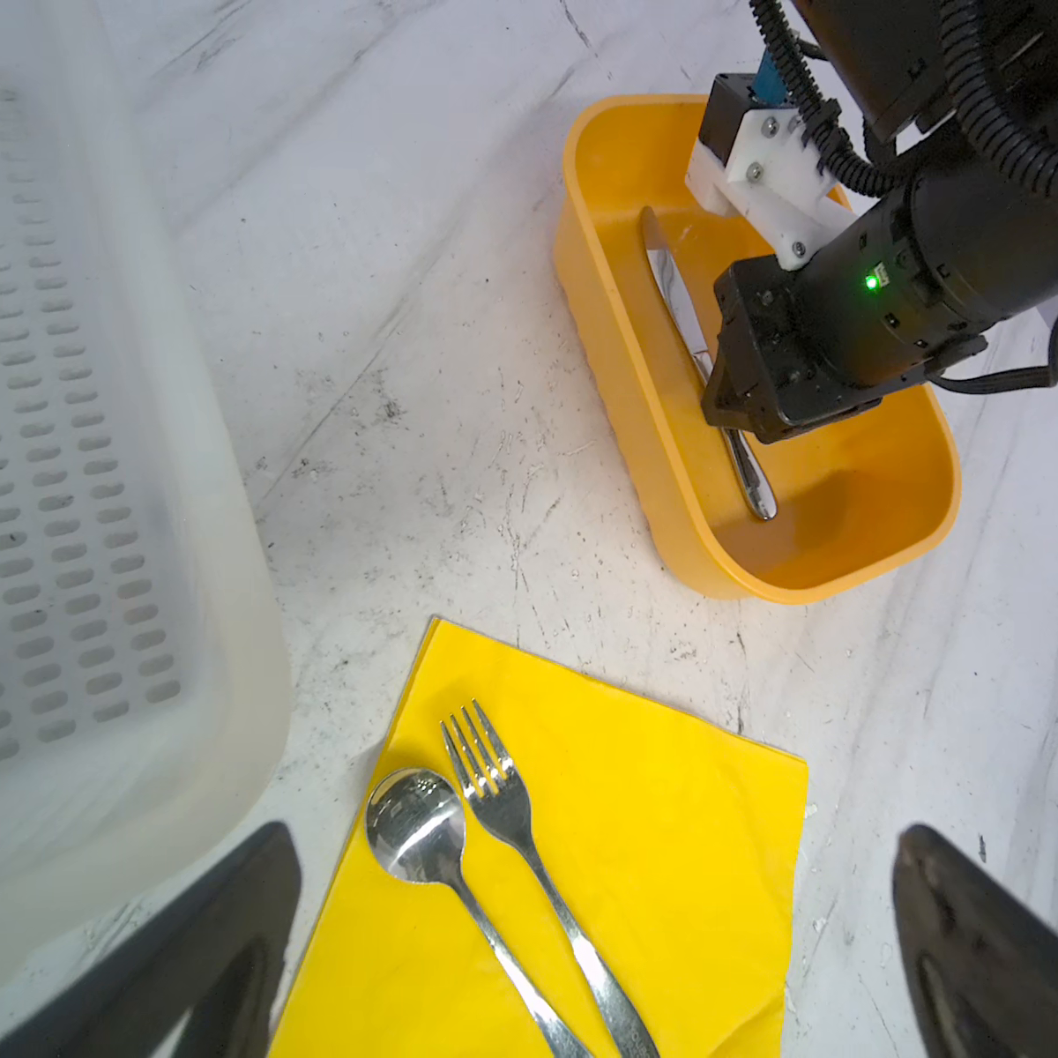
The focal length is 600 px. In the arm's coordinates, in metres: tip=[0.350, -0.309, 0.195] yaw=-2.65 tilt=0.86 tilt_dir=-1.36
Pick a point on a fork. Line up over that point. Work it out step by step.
Fork: at (497, 795)
Spot straight below the gripper: (470, 796)
Gap right in the picture ~ 0.011 m
Gap up in the picture ~ 0.000 m
Picture right, in the arm's axes = (cos(yaw), sin(yaw)) = (cos(-2.65), sin(-2.65)) = (-0.882, -0.472)
Picture up, in the arm's axes = (-sin(yaw), cos(yaw)) = (0.472, -0.882)
Move = gap right * picture right + gap up * picture up = 0.011 * (-0.882, -0.472) + 0.000 * (0.472, -0.882) = (-0.010, -0.005) m
New position = tip + move = (0.350, -0.309) + (-0.010, -0.005) = (0.340, -0.314) m
Length of the move = sqrt((-0.010)**2 + (-0.005)**2) = 0.011 m
Lined up before the move (within 0.02 m)? 0.011 < 0.02, so yes
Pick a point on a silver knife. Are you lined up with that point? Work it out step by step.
Silver knife: at (756, 487)
Spot straight below the gripper: (470, 796)
Gap right in the picture ~ 0.146 m
Gap up in the picture ~ 0.145 m
Picture right, in the arm's axes = (cos(yaw), sin(yaw)) = (cos(-2.65), sin(-2.65)) = (-0.882, -0.472)
Picture up, in the arm's axes = (-sin(yaw), cos(yaw)) = (0.472, -0.882)
Move = gap right * picture right + gap up * picture up = 0.146 * (-0.882, -0.472) + 0.145 * (0.472, -0.882) = (-0.060, -0.197) m
New position = tip + move = (0.350, -0.309) + (-0.060, -0.197) = (0.290, -0.506) m
Length of the move = sqrt((-0.060)**2 + (-0.197)**2) = 0.206 m
Lined up (within 0.02 m)? 0.206 >= 0.02, so no
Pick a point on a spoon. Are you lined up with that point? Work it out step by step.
Spoon: at (415, 813)
Spot straight below the gripper: (470, 796)
Gap right in the picture ~ -0.022 m
Gap up in the picture ~ -0.004 m
Picture right, in the arm's axes = (cos(yaw), sin(yaw)) = (cos(-2.65), sin(-2.65)) = (-0.882, -0.472)
Picture up, in the arm's axes = (-sin(yaw), cos(yaw)) = (0.472, -0.882)
Move = gap right * picture right + gap up * picture up = -0.022 * (-0.882, -0.472) + (-0.004) * (0.472, -0.882) = (0.018, 0.014) m
New position = tip + move = (0.350, -0.309) + (0.018, 0.014) = (0.368, -0.295) m
Length of the move = sqrt(0.018**2 + 0.014**2) = 0.023 m
Lined up (within 0.02 m)? 0.023 >= 0.02, so no
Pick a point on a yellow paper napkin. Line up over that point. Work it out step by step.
Yellow paper napkin: at (667, 806)
Spot straight below the gripper: (470, 796)
Gap right in the picture ~ 0.089 m
Gap up in the picture ~ -0.007 m
Picture right, in the arm's axes = (cos(yaw), sin(yaw)) = (cos(-2.65), sin(-2.65)) = (-0.882, -0.472)
Picture up, in the arm's axes = (-sin(yaw), cos(yaw)) = (0.472, -0.882)
Move = gap right * picture right + gap up * picture up = 0.089 * (-0.882, -0.472) + (-0.007) * (0.472, -0.882) = (-0.082, -0.036) m
New position = tip + move = (0.350, -0.309) + (-0.082, -0.036) = (0.268, -0.345) m
Length of the move = sqrt((-0.082)**2 + (-0.036)**2) = 0.090 m
Lined up before the move (within 0.02 m)? 0.090 >= 0.02, so no
